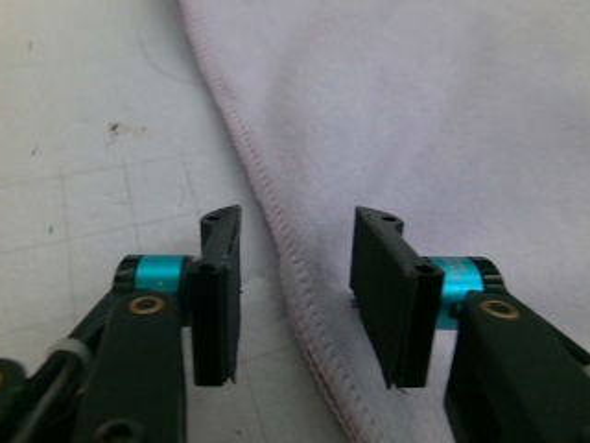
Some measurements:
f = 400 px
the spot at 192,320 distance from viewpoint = 7.2 cm
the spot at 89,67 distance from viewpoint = 15.1 cm
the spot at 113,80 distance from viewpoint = 15.0 cm
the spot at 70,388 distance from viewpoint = 5.8 cm
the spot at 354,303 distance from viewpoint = 9.8 cm
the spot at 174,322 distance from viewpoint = 6.4 cm
